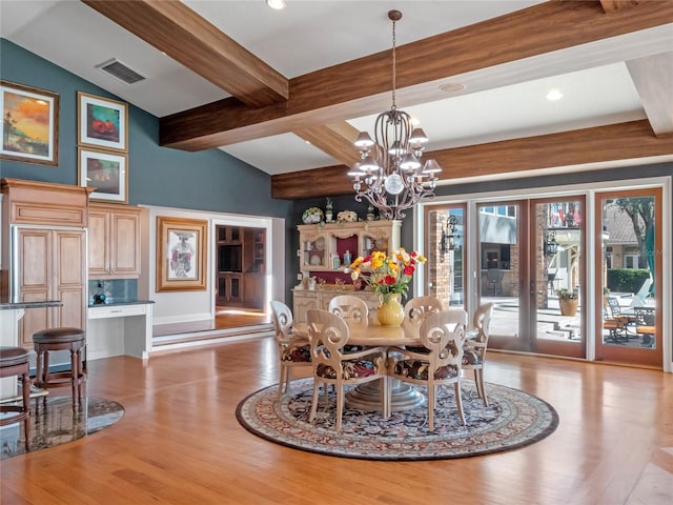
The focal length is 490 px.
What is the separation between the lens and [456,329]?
3.90 meters

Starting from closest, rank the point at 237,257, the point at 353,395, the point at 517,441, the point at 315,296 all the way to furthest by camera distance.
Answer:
the point at 517,441 < the point at 353,395 < the point at 315,296 < the point at 237,257

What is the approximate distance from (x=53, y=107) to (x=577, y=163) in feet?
21.3

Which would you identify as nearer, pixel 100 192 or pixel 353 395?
pixel 353 395

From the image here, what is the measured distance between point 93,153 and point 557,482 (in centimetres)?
632

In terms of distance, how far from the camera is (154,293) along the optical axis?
965 centimetres

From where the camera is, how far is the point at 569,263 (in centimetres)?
674

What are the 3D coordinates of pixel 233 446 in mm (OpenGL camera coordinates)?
(-742, -1403, -3518)

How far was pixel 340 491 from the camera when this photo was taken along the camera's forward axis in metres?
2.82

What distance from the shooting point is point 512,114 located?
567 cm

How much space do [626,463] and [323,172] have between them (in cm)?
608

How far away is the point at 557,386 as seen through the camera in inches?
203

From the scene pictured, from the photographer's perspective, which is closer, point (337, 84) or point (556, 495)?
point (556, 495)

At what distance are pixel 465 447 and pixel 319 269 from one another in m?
5.49

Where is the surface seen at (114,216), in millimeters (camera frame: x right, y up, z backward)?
(-2946, 481, -6441)

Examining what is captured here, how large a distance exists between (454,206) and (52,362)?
19.6 ft

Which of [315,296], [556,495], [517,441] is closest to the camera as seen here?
[556,495]

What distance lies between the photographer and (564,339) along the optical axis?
6.78 meters

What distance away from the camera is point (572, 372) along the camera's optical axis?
5.83 meters

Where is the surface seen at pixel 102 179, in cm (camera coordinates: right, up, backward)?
(-312, 98, -649)

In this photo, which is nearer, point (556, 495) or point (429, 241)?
point (556, 495)

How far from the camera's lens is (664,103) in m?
4.57

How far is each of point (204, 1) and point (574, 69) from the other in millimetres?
3111
